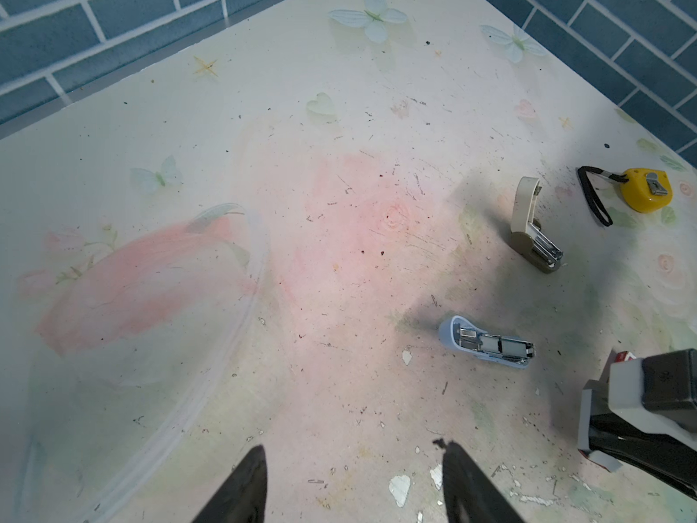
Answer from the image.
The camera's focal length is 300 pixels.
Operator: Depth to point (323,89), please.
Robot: I'd say 387mm.
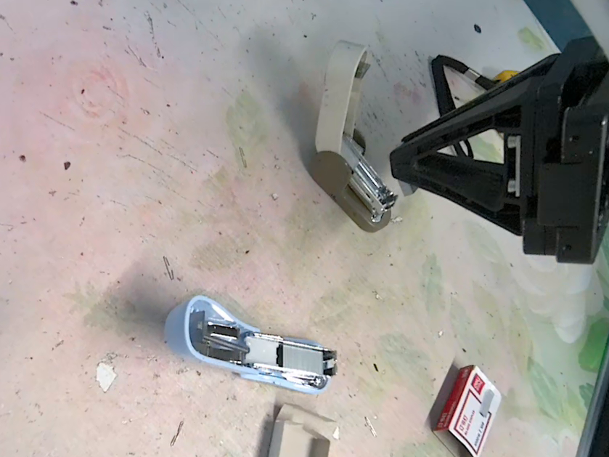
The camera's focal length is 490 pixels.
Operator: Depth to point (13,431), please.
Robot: I'd say 179mm.
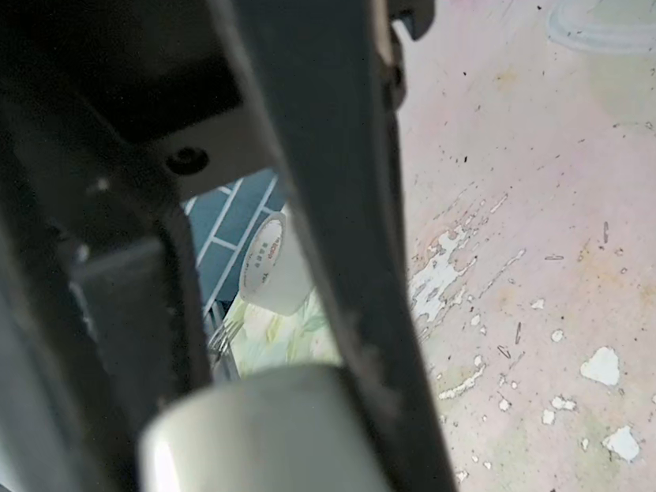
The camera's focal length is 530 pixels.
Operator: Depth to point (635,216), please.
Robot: I'd say 264mm.
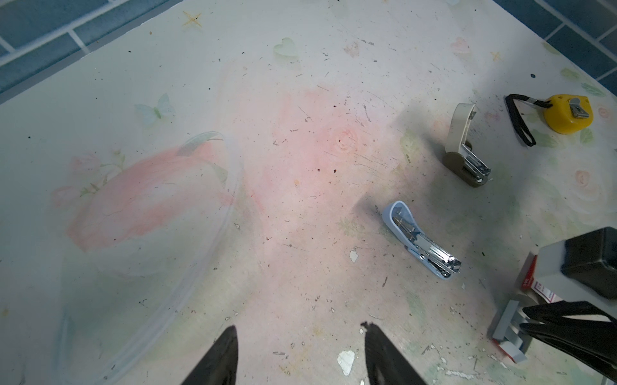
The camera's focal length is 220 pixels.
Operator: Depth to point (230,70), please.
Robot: I'd say 296mm.
